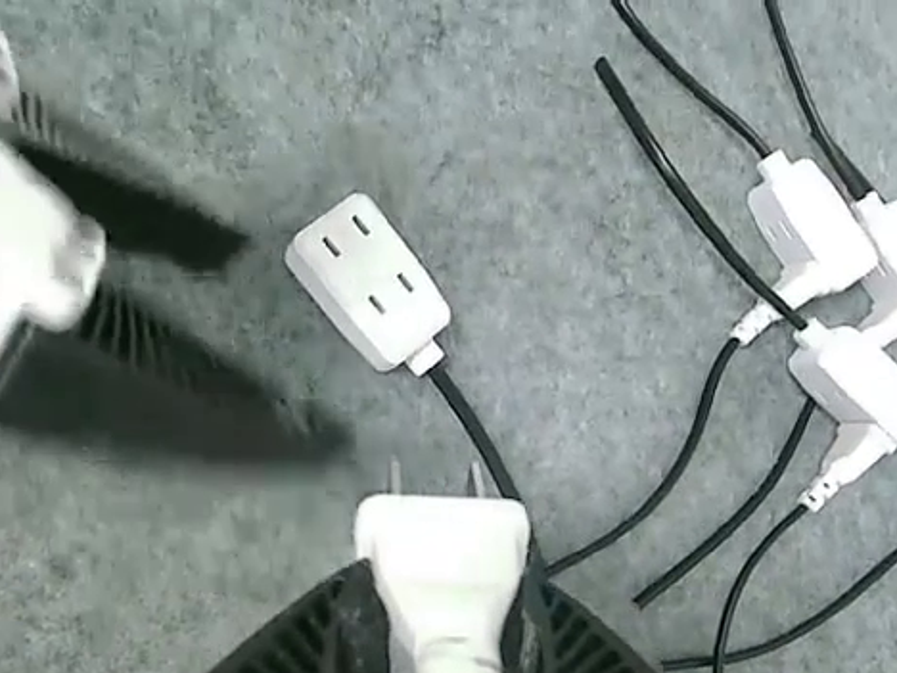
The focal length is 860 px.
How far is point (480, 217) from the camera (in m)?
0.304
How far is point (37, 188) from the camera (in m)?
0.134
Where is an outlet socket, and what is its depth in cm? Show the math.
Location: (367, 282)
Opposite edges: (318, 218), (419, 349)
Apparent size = √((419 - 318)² + (349 - 218)²) = 165 px
Physical size ≈ 4.9 cm
Distance from the camera = focal length × physical size / apparent size = 860 × 4.9 / 165 = 25.5 cm
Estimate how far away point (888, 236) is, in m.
0.337
